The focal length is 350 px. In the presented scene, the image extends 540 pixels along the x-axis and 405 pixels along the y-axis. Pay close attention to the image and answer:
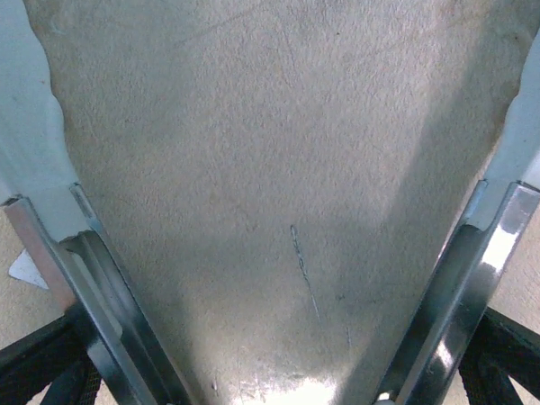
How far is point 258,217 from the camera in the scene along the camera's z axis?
0.317 ft

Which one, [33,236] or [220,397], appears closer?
[33,236]

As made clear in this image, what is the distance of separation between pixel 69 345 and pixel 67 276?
0.01m

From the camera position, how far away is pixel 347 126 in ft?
0.31

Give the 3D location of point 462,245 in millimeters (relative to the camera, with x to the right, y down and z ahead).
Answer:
(47, 10, 85)

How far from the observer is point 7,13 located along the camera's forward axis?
0.09m

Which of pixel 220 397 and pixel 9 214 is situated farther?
pixel 220 397

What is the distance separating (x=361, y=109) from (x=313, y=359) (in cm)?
7.1

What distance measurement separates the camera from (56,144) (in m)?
0.09

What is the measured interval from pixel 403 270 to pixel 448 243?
1.4 cm

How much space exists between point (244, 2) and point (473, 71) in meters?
0.06

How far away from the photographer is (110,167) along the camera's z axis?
96 millimetres

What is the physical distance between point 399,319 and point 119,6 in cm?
11.4

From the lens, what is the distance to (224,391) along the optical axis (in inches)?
4.01

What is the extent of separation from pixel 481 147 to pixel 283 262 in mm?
62

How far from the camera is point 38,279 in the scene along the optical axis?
0.10 m

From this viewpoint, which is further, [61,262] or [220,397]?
[220,397]

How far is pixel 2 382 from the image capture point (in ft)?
0.20

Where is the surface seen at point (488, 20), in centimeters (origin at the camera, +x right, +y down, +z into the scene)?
(5.7, -4.8, 9.1)

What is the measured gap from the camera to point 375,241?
0.318ft

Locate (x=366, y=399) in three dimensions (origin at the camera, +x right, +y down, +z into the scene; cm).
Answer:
(2.8, 5.7, 10.1)
